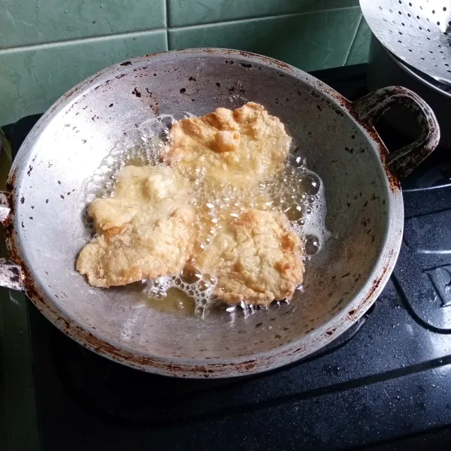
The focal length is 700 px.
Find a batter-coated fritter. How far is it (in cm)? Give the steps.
Position in the image: (140, 229)
Endpoints: (96, 286), (179, 178)
Size in the image = √((179 - 96)² + (286 - 178)²) = 136 px
Real size ≈ 12.0 cm
Distance from the camera = focal length · real size / size in the image = 700 · 12.0 / 136 = 61.8 cm
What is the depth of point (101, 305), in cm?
58.5
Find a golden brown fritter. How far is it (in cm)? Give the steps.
Position in the image: (228, 144)
Endpoints: (164, 149), (290, 141)
Size in the image = √((290 - 164)² + (149 - 141)²) = 126 px
Real size ≈ 12.1 cm
Distance from the camera = focal length · real size / size in the image = 700 · 12.1 / 126 = 67.2 cm
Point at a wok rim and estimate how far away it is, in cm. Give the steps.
Position in the image: (255, 358)
Endpoints: (12, 252), (400, 246)
Size in the image = √((400 - 12)² + (252 - 246)²) = 388 px
Real size ≈ 29.7 cm
Distance from the camera = focal length · real size / size in the image = 700 · 29.7 / 388 = 53.6 cm
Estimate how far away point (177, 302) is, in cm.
60.6
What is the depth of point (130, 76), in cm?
64.1
